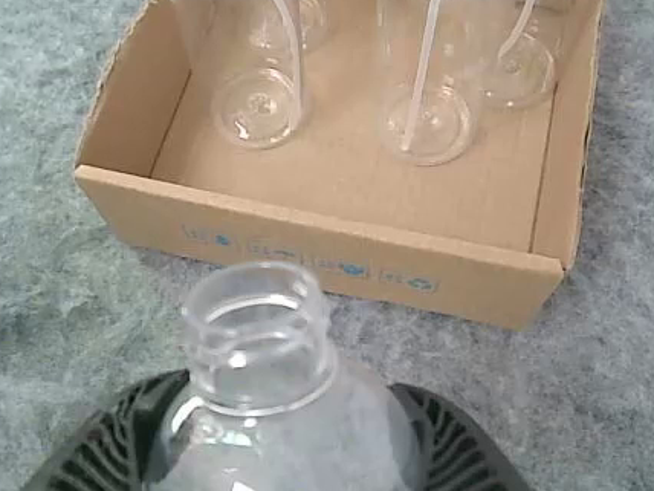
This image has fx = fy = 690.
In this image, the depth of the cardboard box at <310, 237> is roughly 22.0cm.
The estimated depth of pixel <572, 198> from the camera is 21.8cm.
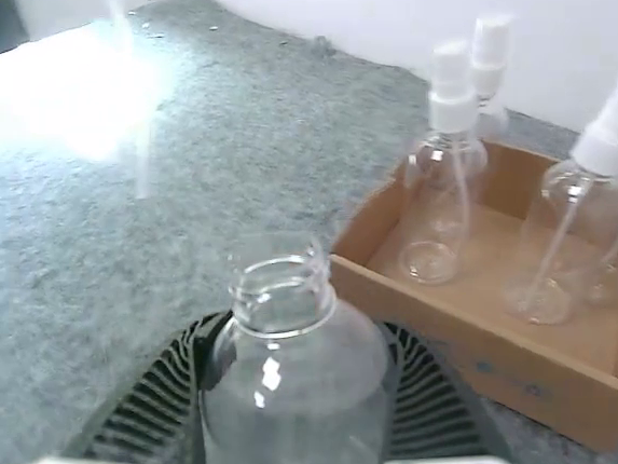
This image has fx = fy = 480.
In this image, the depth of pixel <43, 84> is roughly 52.9cm.
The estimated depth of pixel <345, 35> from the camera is 62.4cm.
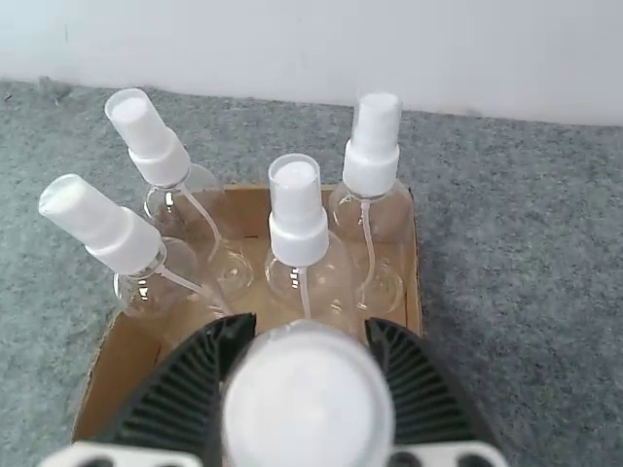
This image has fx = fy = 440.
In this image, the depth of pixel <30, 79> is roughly 48.3cm.
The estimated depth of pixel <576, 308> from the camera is 26.3cm.
